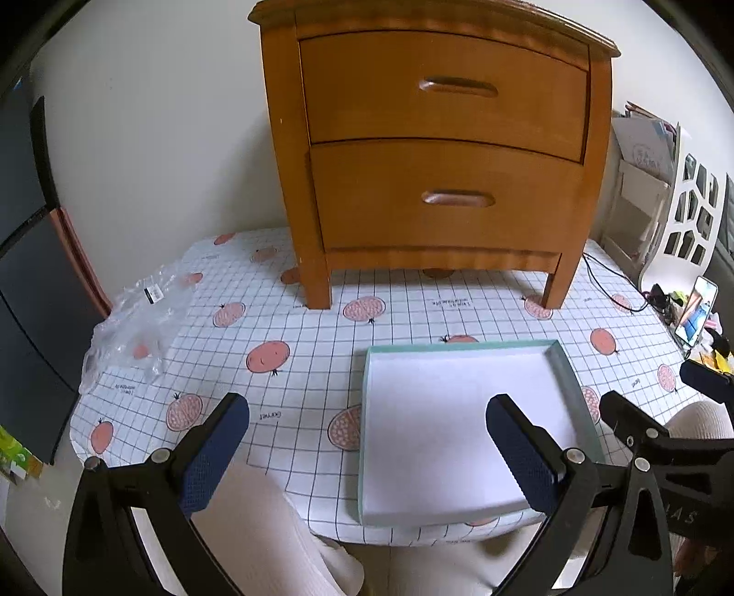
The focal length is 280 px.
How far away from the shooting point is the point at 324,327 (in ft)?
1.410

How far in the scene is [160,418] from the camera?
0.311 metres

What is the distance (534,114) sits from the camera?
23.2cm

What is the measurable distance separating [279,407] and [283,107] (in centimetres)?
37.2

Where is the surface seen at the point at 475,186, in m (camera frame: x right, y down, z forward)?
(0.134, -0.156, 0.304)

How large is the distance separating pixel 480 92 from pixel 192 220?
788 millimetres

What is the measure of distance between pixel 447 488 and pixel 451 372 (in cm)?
15.1

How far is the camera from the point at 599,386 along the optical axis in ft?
0.982

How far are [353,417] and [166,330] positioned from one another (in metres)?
0.399

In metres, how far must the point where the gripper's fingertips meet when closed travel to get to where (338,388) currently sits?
0.230

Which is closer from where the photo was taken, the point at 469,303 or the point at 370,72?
the point at 370,72

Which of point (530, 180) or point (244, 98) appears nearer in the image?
point (530, 180)

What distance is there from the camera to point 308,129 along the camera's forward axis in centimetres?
28.2

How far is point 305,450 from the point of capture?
0.947ft

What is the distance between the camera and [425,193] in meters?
0.318

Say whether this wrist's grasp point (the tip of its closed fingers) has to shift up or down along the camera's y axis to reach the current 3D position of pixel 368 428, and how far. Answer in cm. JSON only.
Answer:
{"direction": "down", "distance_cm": 9.6}

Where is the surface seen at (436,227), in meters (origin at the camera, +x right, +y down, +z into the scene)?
(0.091, -0.111, 0.345)

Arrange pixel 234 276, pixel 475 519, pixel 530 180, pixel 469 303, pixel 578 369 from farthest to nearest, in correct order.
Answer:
pixel 234 276 → pixel 469 303 → pixel 578 369 → pixel 530 180 → pixel 475 519

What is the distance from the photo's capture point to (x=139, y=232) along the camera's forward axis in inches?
26.28

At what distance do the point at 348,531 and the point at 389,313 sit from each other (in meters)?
0.316

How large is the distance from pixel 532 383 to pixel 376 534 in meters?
0.270

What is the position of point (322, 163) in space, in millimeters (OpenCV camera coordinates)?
(-52, -181, 302)

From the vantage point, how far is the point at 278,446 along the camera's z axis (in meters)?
0.292

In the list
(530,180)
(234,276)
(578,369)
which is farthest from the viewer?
(234,276)

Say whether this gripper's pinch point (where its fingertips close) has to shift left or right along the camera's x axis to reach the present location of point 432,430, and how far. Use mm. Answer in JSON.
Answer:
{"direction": "right", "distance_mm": 76}

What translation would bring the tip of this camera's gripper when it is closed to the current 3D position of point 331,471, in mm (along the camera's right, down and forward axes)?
(-37, 135, 139)
